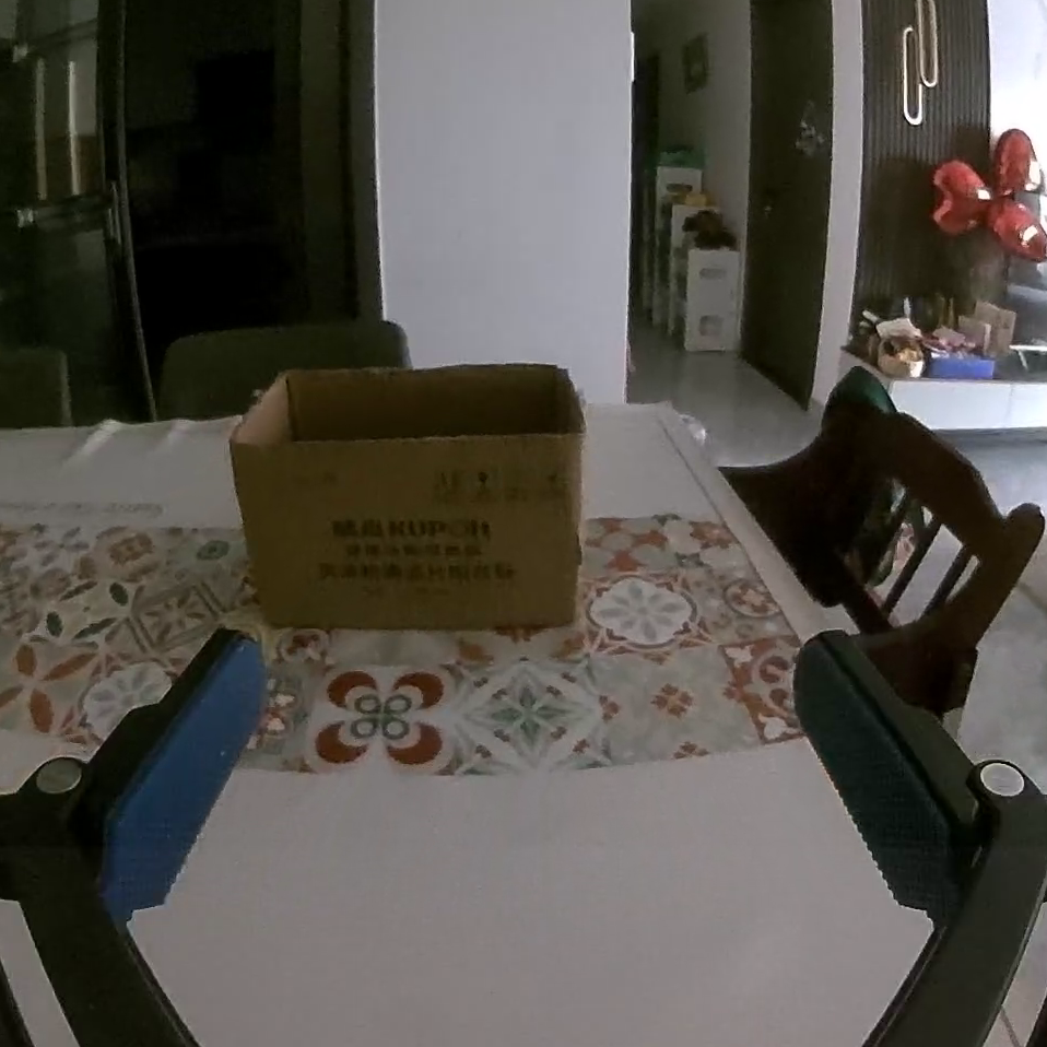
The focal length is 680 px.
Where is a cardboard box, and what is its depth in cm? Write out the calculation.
Location: (401, 501)
Endpoints: (239, 502), (579, 494)
Size in the image = sqrt((579 - 239)^2 + (502 - 494)^2) = 340 px
True size ≈ 22.3 cm
Depth = focal length * true size / size in the image = 680 * 22.3 / 340 = 44.6 cm
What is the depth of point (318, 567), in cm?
43.8
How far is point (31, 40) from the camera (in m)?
1.274
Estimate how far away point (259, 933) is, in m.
0.238
